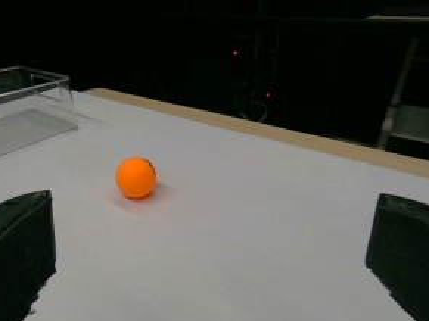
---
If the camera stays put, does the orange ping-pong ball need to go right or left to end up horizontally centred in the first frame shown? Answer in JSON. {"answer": "right"}
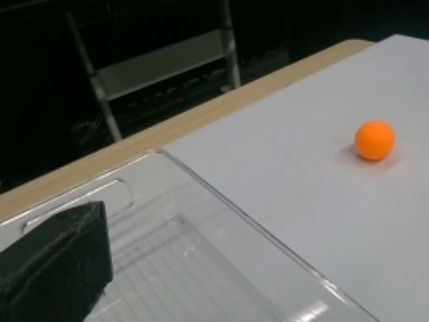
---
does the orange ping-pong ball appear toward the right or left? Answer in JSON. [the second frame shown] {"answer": "right"}
